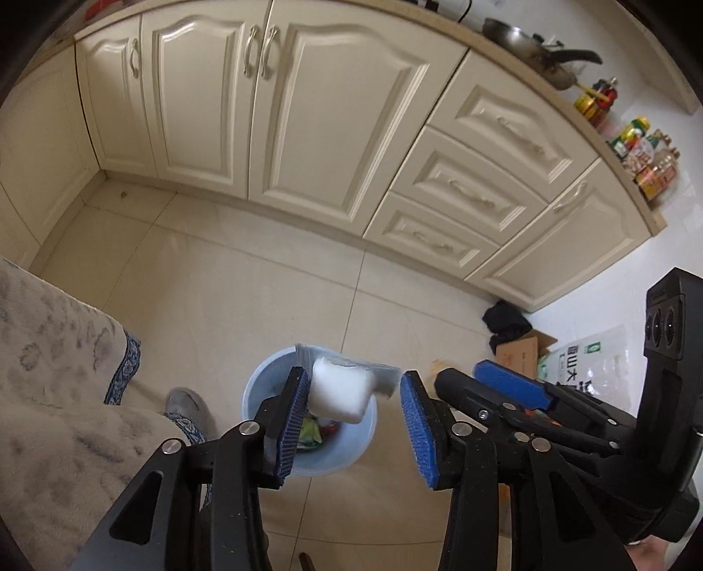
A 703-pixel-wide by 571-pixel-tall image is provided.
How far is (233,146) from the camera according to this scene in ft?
2.012

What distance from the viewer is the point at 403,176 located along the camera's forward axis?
613 mm

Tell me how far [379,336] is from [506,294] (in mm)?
484

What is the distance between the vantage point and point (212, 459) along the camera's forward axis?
0.201ft

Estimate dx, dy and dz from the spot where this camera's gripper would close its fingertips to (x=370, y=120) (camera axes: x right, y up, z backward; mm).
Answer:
(30, 404, -366)

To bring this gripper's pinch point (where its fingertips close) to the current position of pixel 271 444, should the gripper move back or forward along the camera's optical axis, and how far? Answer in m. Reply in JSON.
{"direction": "back", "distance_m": 0.062}

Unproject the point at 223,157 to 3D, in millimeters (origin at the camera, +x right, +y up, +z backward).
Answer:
(-371, 398, -653)

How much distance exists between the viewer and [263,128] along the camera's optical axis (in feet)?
1.823

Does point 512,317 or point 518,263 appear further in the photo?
point 512,317

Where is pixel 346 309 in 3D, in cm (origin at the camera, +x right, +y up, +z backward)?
(-2.9, -3.4, -88.2)

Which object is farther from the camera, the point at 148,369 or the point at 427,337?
the point at 427,337

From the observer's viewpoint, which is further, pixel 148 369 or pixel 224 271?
pixel 224 271

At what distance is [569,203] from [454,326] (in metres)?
0.606

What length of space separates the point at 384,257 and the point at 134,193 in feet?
3.367

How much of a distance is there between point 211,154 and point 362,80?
486mm

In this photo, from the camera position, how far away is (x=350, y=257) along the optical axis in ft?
3.124

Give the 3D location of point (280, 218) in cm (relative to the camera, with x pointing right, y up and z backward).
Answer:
(-24.9, 26.9, -88.5)

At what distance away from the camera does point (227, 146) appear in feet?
2.022

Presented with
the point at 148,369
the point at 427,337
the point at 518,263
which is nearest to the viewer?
the point at 148,369

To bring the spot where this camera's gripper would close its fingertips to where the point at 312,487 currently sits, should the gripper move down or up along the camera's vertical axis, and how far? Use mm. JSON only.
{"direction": "down", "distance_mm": 488}

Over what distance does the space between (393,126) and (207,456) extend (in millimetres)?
605

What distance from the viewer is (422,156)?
547 mm

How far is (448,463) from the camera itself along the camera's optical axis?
0.212ft

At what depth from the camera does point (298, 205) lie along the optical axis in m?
0.761

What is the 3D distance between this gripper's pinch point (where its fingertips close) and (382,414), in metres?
0.735

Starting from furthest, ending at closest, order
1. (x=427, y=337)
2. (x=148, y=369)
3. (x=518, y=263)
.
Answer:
1. (x=427, y=337)
2. (x=518, y=263)
3. (x=148, y=369)

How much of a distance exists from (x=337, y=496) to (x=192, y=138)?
109.8 centimetres
